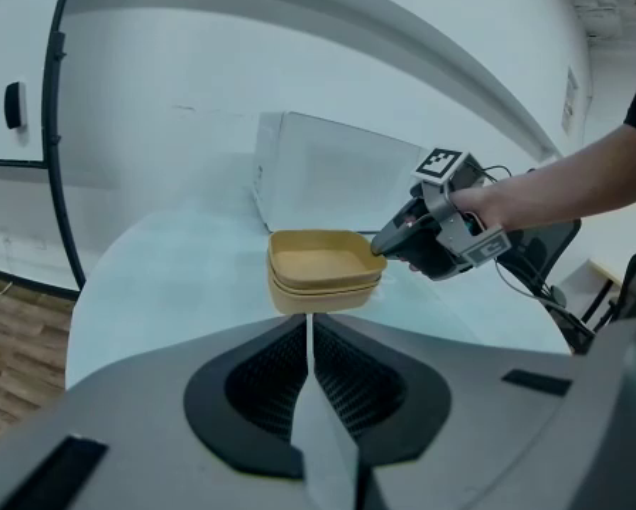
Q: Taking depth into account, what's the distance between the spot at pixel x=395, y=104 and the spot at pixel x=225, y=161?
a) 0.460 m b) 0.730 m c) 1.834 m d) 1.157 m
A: b)
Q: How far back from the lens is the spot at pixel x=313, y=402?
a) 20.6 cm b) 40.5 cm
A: a)
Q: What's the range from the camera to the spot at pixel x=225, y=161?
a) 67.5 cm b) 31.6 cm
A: a)
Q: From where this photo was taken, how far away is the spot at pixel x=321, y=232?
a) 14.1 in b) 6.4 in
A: a)
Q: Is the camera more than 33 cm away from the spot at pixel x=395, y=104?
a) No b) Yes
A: b)
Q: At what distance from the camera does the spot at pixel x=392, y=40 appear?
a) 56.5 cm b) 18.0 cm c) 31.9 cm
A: a)
